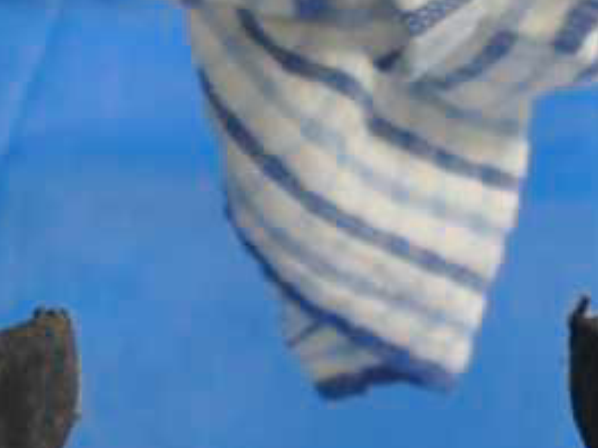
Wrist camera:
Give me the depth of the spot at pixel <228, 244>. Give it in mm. ~598 mm
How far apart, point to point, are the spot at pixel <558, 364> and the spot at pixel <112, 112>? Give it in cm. ~24.5 cm
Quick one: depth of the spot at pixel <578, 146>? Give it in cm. ~66.0 cm
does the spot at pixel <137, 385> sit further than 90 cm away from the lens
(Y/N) N
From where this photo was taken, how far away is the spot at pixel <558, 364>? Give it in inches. ~21.5 in
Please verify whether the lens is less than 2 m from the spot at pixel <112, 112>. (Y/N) Y
